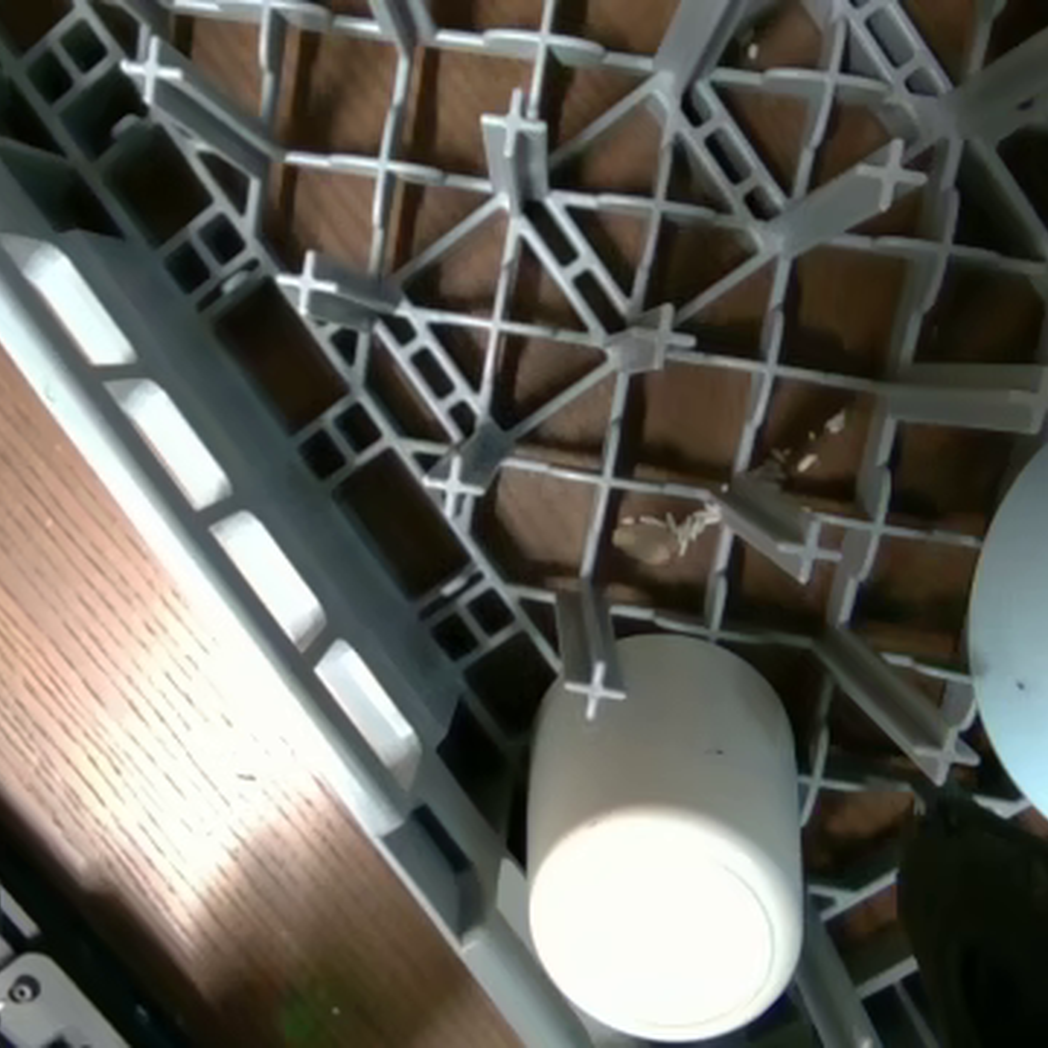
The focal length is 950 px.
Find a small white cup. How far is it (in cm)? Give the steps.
Pixel: (662, 781)
Endpoints: (528, 842), (798, 833)
Apparent size = √((798 - 528)² + (842 - 833)²) = 270 px
Actual size ≈ 6.0 cm
Distance = focal length × actual size / apparent size = 950 × 6.0 / 270 = 21.1 cm
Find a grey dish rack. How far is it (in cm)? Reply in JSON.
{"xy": [59, 85], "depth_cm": 27.7}
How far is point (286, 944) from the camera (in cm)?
33.2
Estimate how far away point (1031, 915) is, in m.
0.073
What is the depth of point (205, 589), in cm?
20.6
